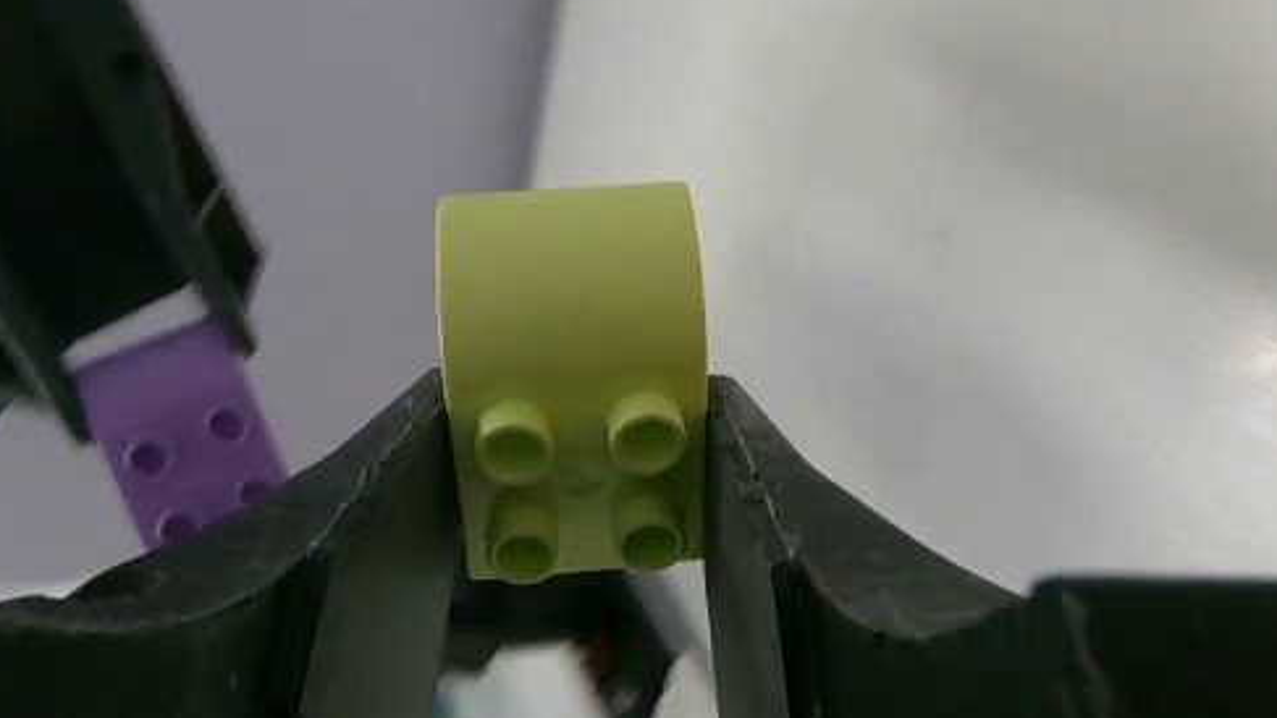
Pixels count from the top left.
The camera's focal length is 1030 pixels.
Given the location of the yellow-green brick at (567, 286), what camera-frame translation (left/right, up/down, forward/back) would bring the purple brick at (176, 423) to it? 8.5 cm to the right / 3.0 cm up / 8.8 cm back
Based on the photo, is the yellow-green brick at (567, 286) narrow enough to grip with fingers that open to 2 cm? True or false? false
